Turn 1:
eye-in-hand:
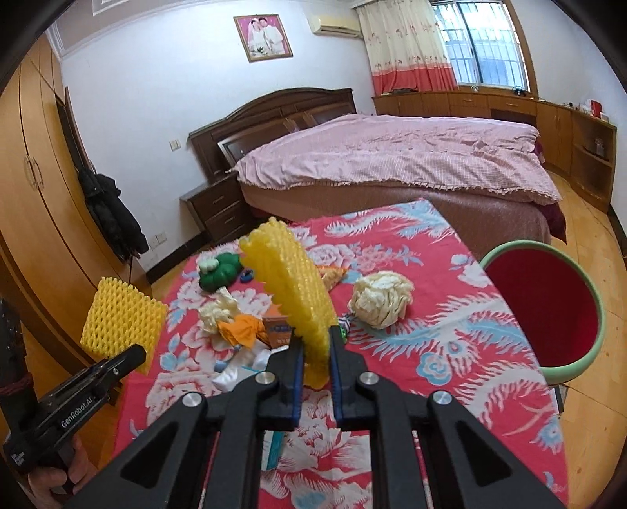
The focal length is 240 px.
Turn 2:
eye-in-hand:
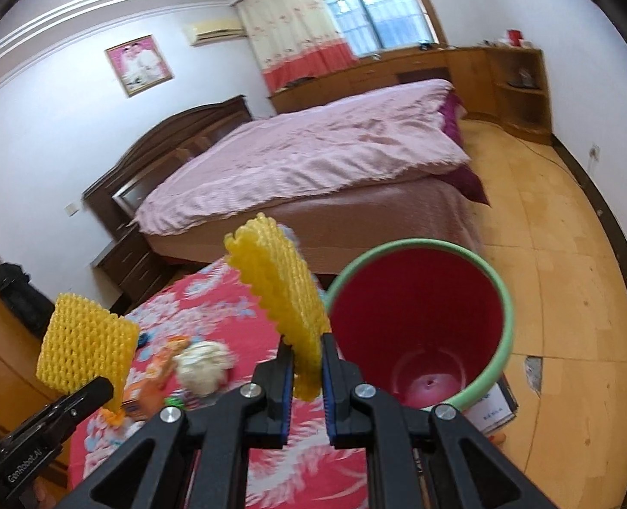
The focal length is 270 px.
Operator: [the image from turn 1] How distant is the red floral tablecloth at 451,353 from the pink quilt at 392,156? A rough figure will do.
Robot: 884 millimeters
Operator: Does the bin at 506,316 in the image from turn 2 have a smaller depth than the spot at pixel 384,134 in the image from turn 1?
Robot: yes
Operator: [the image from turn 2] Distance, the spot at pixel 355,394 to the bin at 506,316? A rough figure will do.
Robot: 232 millimeters
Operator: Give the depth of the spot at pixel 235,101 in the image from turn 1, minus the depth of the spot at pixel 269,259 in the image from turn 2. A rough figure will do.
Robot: 1636 millimeters
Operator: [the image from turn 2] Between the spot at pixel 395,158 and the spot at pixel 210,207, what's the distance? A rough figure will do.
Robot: 829 millimeters
